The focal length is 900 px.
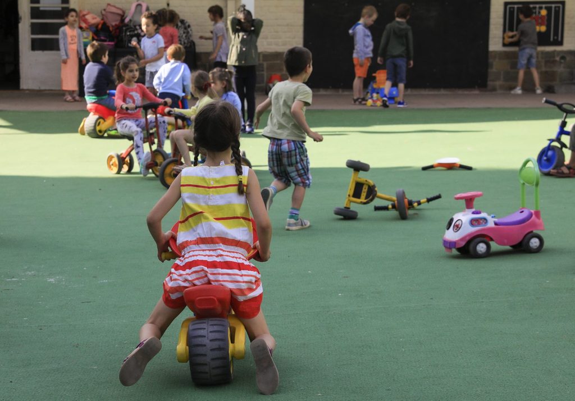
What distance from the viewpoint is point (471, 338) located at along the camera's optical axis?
173 inches

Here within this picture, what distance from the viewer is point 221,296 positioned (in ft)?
12.1

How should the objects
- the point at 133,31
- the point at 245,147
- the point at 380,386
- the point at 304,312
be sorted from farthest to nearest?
the point at 133,31 → the point at 245,147 → the point at 304,312 → the point at 380,386

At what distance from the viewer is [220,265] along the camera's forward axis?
378 cm

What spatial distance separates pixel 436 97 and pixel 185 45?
18.9 ft

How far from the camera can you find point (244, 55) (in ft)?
45.2

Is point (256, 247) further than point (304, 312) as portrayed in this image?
No

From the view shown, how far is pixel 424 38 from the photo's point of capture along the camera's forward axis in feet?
69.6

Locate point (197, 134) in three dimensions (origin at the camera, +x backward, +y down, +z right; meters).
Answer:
(-3.91, -0.29, -0.39)

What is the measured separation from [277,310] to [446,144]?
8.05 metres

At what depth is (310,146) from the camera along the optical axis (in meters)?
12.5

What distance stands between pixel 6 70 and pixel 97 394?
2296 centimetres

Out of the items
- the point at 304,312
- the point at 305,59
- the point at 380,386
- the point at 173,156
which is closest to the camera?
the point at 380,386

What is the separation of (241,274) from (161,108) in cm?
841

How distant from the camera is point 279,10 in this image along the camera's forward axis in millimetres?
20844

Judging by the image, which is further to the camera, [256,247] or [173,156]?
[173,156]

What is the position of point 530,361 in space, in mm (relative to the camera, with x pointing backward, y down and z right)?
(-4051, 724, 1093)

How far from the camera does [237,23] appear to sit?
1383cm

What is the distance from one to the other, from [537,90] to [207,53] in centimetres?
772

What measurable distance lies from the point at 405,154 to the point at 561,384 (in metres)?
7.91

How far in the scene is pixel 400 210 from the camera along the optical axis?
25.0 ft

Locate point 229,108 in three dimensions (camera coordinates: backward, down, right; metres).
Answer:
(-3.91, -0.40, -0.25)

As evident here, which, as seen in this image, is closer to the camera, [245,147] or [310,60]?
[310,60]
